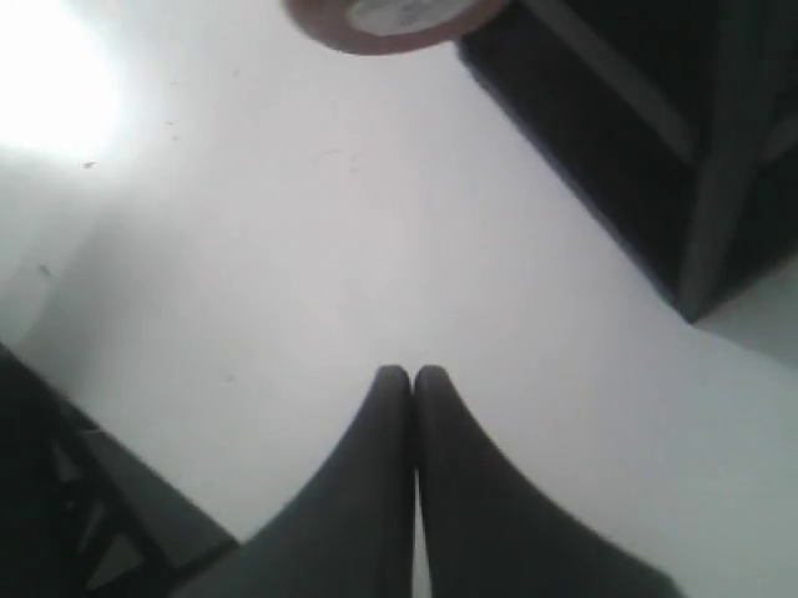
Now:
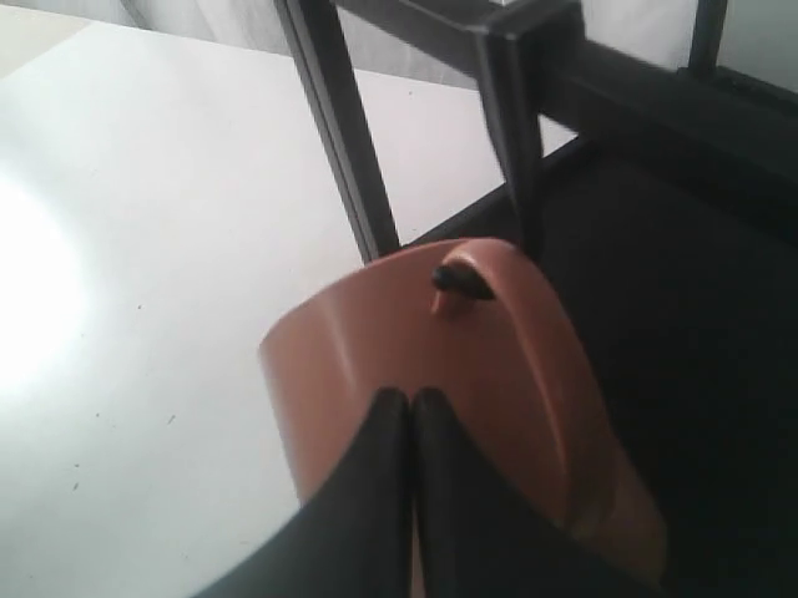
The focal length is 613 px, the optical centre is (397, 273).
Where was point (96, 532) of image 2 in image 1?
[201, 190]
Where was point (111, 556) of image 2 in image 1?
[218, 203]
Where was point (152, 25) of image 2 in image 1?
out of view
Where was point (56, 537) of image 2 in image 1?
[169, 198]
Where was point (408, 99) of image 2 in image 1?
out of view
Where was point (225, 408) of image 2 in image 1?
[288, 81]
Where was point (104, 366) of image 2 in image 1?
[172, 68]
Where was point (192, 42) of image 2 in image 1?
out of view
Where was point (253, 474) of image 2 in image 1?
[323, 127]
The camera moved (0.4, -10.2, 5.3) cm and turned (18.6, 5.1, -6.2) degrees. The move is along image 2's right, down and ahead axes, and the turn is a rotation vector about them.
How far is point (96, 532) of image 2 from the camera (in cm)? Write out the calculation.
Same point in image 1: (201, 190)
Lens distortion: small
Corrected for the turn = (201, 190) rotated by (-18.6, -5.1, 6.2) degrees = (137, 366)
Disparity in y = 366 - 532 = -166 px
Pixels from centre = 366 - 273 = 93 px
Depth = (focal length · move down - pixels from centre · move ahead) / disparity = (613 · (-10.2) - 93 · 5.3) / (-166) = (-6252.6 - 492.9) / (-166) = -6745.5 / (-166) = 40.6 cm
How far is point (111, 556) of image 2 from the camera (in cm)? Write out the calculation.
Same point in image 1: (218, 203)
Lens distortion: small
Corrected for the turn = (218, 203) rotated by (-18.6, -5.1, 6.2) degrees = (152, 382)
Disparity in y = 382 - 556 = -174 px
Pixels from centre = 382 - 273 = 109 px
Depth = (focal length · move down - pixels from centre · move ahead) / disparity = (613 · (-10.2) - 109 · 5.3) / (-174) = (-6252.6 - 577.7) / (-174) = -6830.3 / (-174) = 39.3 cm
